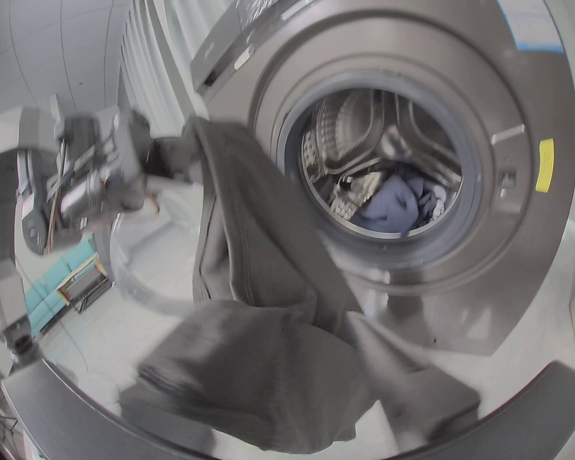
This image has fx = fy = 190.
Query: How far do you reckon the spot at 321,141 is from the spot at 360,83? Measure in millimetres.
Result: 430 mm
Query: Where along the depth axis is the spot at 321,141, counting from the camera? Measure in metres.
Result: 0.577 m
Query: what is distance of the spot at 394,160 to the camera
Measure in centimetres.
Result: 44.1 cm
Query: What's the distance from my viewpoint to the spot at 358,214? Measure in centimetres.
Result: 51.2 cm
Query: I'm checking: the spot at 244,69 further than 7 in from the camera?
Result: yes
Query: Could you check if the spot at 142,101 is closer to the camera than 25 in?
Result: no
